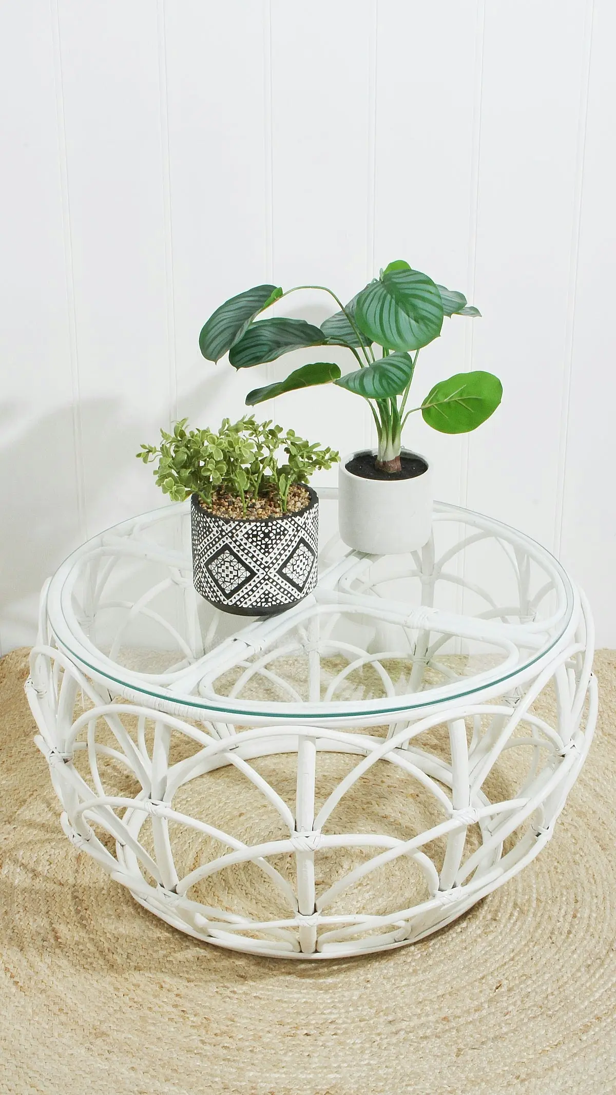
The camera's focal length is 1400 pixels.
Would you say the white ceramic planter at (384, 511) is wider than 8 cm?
yes
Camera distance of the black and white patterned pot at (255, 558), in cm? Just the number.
175.0
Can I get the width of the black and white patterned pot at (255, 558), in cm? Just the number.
15.6
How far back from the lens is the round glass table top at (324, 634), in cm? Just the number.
181.8
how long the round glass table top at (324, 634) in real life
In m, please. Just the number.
0.674
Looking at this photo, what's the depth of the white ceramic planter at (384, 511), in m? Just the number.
1.903
